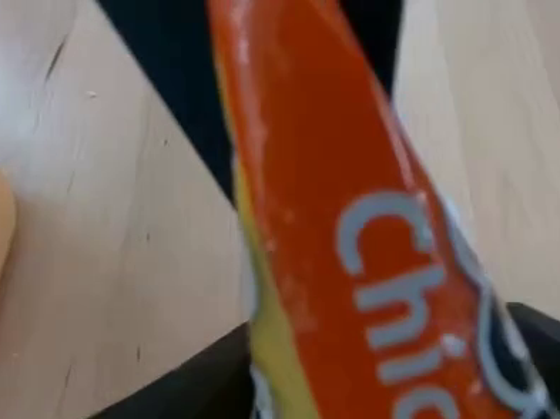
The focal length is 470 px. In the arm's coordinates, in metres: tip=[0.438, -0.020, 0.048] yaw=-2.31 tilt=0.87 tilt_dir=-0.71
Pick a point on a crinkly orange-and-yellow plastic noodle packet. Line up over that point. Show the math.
Crinkly orange-and-yellow plastic noodle packet: at (369, 285)
Going straight down, the gripper lands at: (374, 389)
Offset right in the image ≈ -0.006 m
Offset up in the image ≈ -0.013 m, after correcting for the viewing angle (in raw pixels, the point is above the landing spot)
Image right, in the arm's axes = (cos(yaw), sin(yaw)) = (cos(-2.31), sin(-2.31)) = (-0.674, -0.739)
Image up, in the arm's axes = (-sin(yaw), cos(yaw)) = (0.739, -0.674)
Move = offset right × image right + offset up × image up = -0.006 × (-0.674, -0.739) + (-0.013) × (0.739, -0.674) = (-0.006, 0.013) m
Goal = tip + move = (0.438, -0.020) + (-0.006, 0.013) = (0.432, -0.007) m
Length of the move = √((-0.006)² + 0.013²) = 0.014 m
Already lined up (within 0.02 m)? 0.014 < 0.02, so yes
